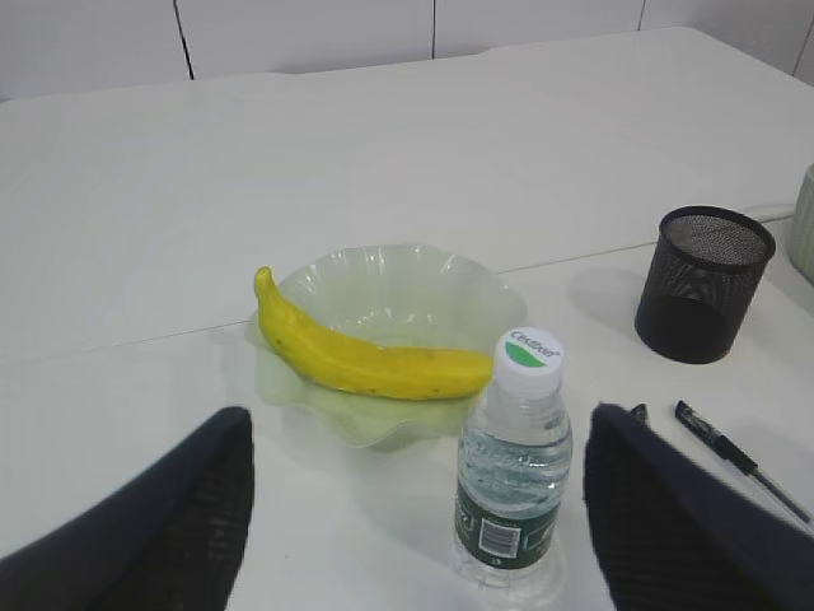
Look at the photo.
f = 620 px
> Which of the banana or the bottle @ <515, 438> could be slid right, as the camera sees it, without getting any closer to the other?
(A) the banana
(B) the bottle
B
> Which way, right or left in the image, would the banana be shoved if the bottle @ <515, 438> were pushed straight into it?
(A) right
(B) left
B
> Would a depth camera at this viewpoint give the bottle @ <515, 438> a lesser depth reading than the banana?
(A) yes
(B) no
A
